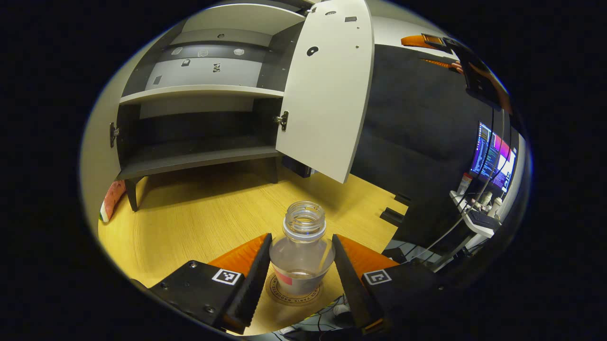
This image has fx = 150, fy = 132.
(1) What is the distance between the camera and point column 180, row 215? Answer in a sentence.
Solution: The camera is separated from point column 180, row 215 by 24.3 cm.
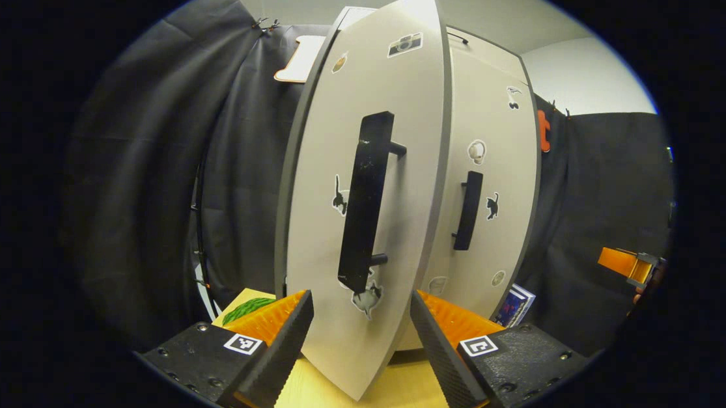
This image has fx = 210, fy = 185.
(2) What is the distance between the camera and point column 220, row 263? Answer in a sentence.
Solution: The camera is separated from point column 220, row 263 by 66.2 cm.
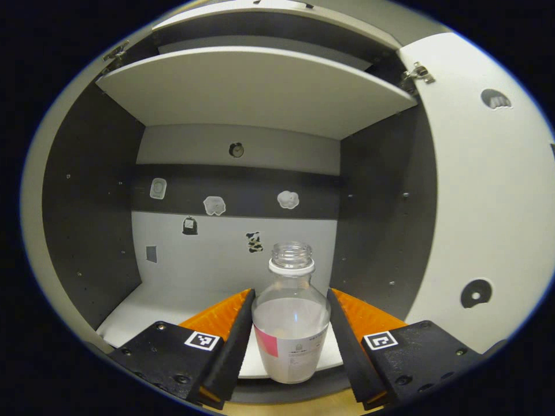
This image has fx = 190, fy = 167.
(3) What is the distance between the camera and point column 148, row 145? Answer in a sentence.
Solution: The camera is separated from point column 148, row 145 by 27.8 cm.
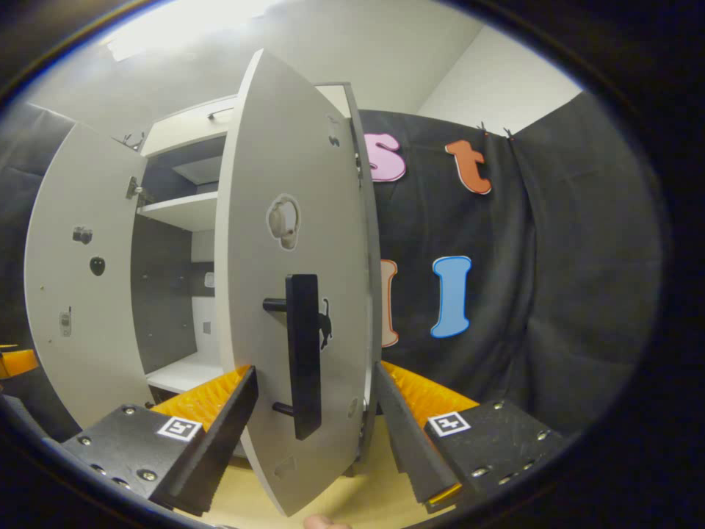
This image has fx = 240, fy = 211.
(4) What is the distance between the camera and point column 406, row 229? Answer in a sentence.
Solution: The camera is separated from point column 406, row 229 by 81.6 cm.
